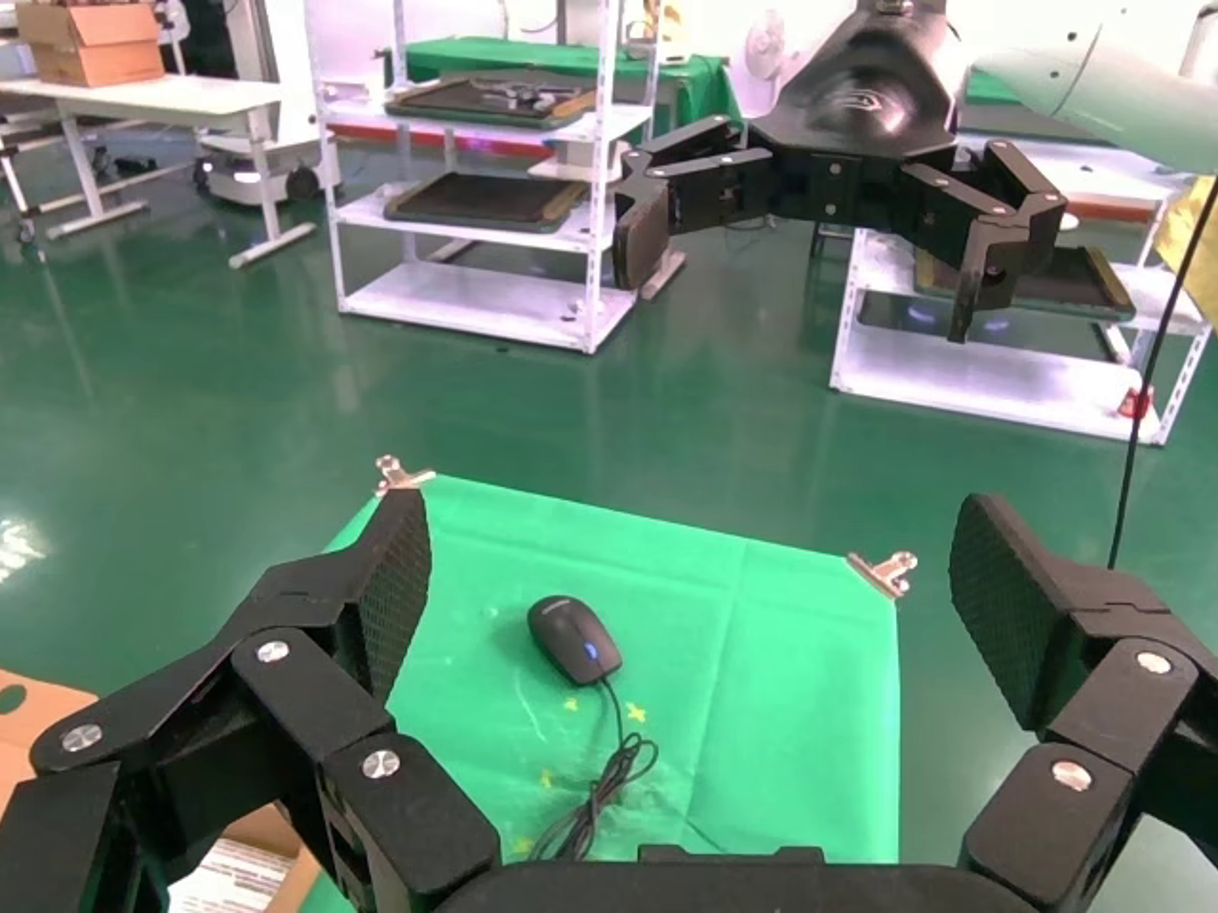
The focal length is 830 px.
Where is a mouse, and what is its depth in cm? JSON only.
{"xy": [573, 638], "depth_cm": 74.6}
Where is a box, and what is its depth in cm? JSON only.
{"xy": [80, 46], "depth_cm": 277.0}
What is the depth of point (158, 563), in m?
1.72
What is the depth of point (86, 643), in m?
1.53
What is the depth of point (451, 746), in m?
0.68
